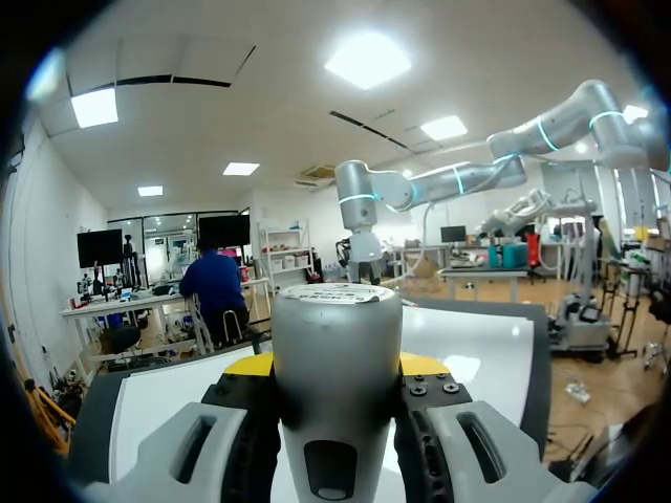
What's the camera's distance to the probe near x=336, y=378? Reply in plain English.
0.07 meters.

Find which of the spot at x=420, y=113 and the spot at x=358, y=174 lies farther from the camera. Reply in plain English.
The spot at x=420, y=113 is more distant.

I need to know which of the spot at x=444, y=195 and the spot at x=492, y=112 is farther from the camera. Reply in plain English.
That would be the spot at x=492, y=112.

quick check: the spot at x=375, y=156 or the spot at x=261, y=205 closer to cam? Reply in plain English.
Going with the spot at x=375, y=156.

The spot at x=415, y=112 is how far from the camera? Reply in plain English.
The spot at x=415, y=112 sits about 2.32 meters away.

how far between the spot at x=415, y=112 and the spot at x=375, y=156
Reply in plain English.
My estimate is 1.59 meters.

